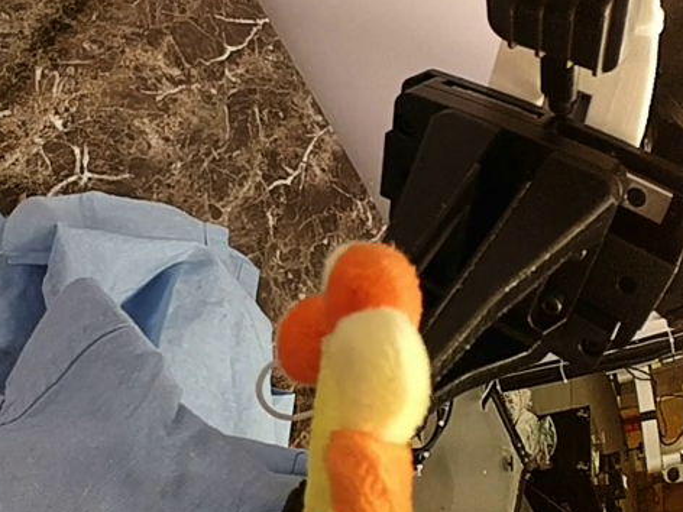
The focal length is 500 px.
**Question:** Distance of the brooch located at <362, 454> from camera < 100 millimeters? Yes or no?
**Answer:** Yes.

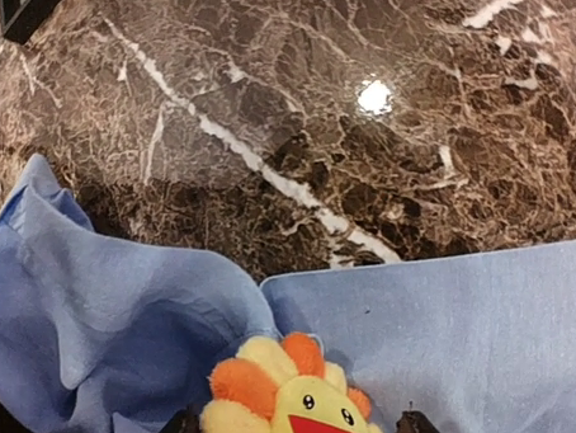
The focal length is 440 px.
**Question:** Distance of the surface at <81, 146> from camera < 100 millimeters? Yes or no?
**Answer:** No.

